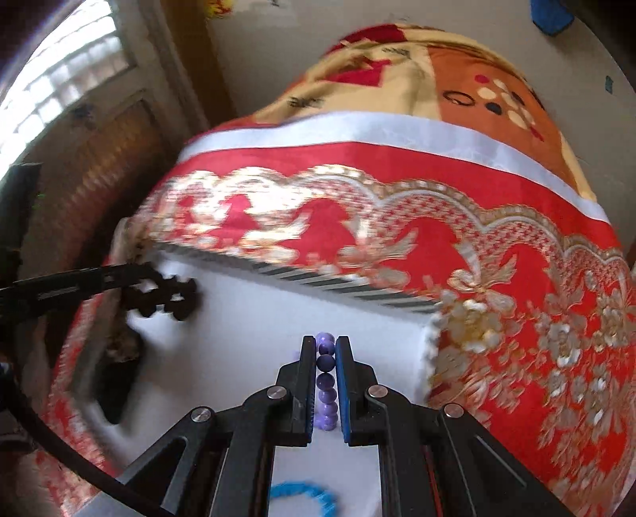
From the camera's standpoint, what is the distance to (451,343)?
0.165 metres

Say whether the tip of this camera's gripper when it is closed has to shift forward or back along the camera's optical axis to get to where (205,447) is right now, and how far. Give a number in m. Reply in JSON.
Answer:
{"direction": "back", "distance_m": 0.081}

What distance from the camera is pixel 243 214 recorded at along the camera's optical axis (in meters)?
0.260

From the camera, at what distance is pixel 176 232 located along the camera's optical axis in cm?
29.7

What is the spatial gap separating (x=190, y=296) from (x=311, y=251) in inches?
4.92

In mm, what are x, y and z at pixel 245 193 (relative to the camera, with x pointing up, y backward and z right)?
(106, -268, -88)

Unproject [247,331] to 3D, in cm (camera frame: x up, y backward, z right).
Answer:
(-4.1, -19.5, -6.0)

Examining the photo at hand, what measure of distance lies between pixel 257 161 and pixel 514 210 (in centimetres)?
30.2

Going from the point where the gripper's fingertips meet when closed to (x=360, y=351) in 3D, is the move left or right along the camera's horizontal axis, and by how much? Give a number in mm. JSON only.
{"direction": "right", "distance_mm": 28}

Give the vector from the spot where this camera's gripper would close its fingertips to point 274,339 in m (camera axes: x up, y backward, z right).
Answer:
(-0.008, -0.059, -0.037)

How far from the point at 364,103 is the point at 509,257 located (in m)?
0.243

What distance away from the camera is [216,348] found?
0.191m

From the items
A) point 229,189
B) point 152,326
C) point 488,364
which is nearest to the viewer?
point 488,364

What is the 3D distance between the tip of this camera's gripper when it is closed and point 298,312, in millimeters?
71

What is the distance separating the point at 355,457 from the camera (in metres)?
0.131

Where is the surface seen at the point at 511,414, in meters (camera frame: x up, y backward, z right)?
(-0.100, -0.122, 0.145)

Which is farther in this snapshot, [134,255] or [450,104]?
[450,104]

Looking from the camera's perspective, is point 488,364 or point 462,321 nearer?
point 488,364

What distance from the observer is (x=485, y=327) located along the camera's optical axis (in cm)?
16.5

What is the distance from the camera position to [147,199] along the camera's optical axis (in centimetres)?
35.5

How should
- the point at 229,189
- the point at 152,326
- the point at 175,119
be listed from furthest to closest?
the point at 175,119
the point at 229,189
the point at 152,326

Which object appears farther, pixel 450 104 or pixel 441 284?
pixel 450 104

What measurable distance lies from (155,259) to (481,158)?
40.0 centimetres

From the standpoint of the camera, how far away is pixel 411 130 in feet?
0.714

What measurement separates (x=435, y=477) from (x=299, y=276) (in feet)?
0.519

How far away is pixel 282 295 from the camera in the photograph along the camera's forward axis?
0.681ft

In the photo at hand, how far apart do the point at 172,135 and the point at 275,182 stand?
0.474m
